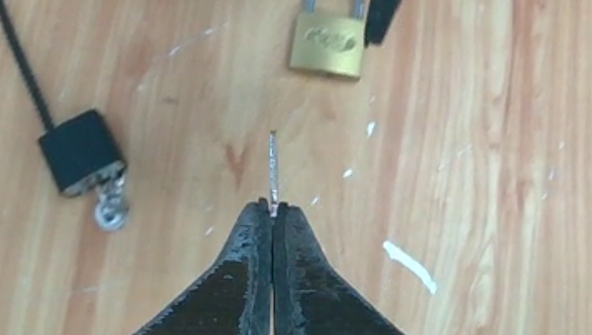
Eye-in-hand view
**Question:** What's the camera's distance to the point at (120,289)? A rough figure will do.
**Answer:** 35 cm

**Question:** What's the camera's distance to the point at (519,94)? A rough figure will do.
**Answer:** 38 cm

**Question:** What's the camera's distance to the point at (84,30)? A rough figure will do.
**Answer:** 38 cm

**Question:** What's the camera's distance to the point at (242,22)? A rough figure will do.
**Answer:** 38 cm

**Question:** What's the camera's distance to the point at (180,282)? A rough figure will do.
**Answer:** 35 cm

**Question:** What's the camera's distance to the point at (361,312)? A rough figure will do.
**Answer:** 9 cm

